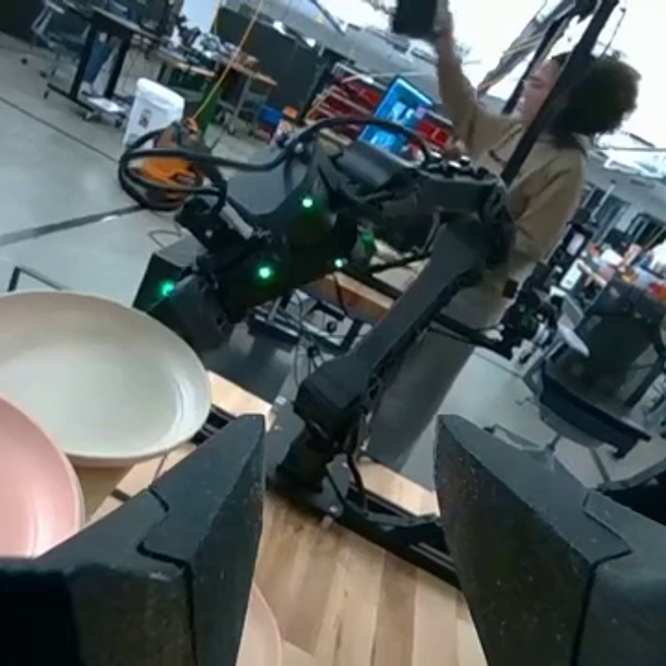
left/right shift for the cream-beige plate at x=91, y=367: 19cm left
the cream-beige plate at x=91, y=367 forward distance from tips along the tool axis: 37cm
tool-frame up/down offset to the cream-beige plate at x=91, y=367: 14cm down
